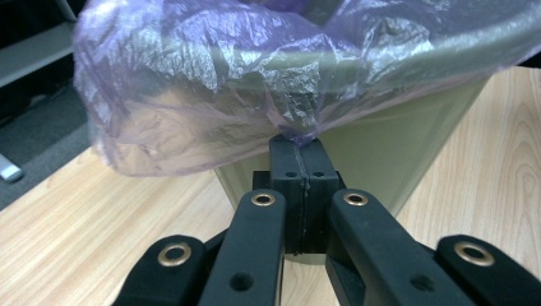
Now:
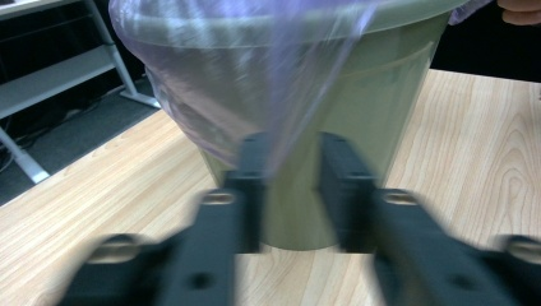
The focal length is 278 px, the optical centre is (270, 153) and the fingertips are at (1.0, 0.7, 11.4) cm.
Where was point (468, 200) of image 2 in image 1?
[486, 201]
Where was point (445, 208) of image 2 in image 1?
[464, 210]
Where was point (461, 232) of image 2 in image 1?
[483, 236]
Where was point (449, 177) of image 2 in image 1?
[464, 176]
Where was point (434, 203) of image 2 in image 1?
[452, 205]
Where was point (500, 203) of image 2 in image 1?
[517, 202]
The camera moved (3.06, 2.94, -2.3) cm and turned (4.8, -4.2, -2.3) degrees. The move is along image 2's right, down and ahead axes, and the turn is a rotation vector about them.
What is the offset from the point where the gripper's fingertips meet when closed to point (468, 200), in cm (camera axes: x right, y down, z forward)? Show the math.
Match in image 1: (486, 201)
Lens distortion: small
Without the rotation = (486, 201) rotated by (-4.8, 4.2, 2.3) degrees = (523, 239)
Disparity in x = 523 − 468 = 55 px
Pixels from centre = 523 − 270 = 253 px
Depth = (focal length × move right − pixels from centre × move ahead) / disparity = (278 × 3.06 − 253 × (-2.3)) / 55 = (850.68 − (-581.9)) / 55 = 1432.58 / 55 = 26.0 cm
Right of the camera ≈ 18.8 cm
Down from the camera ≈ 4.5 cm
Offset = (right, down, depth) − fingertips = (18.8, 4.5, 26.0) − (1.0, 0.7, 11.4) = (17.8, 3.8, 14.6) cm
Between the fingers? no
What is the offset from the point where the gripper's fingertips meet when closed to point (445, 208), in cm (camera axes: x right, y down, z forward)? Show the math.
Match in image 1: (464, 210)
Lens distortion: small
Without the rotation = (464, 210) rotated by (-4.8, 4.2, 2.3) degrees = (498, 248)
Disparity in x = 498 − 445 = 53 px
Pixels from centre = 498 − 270 = 228 px
Depth = (focal length × move right − pixels from centre × move ahead) / disparity = (278 × 3.06 − 228 × (-2.3)) / 53 = (850.68 − (-524.4)) / 53 = 1375.08 / 53 = 25.9 cm
Right of the camera ≈ 16.5 cm
Down from the camera ≈ 5.2 cm
Offset = (right, down, depth) − fingertips = (16.5, 5.2, 25.9) − (1.0, 0.7, 11.4) = (15.5, 4.5, 14.5) cm
Between the fingers? no
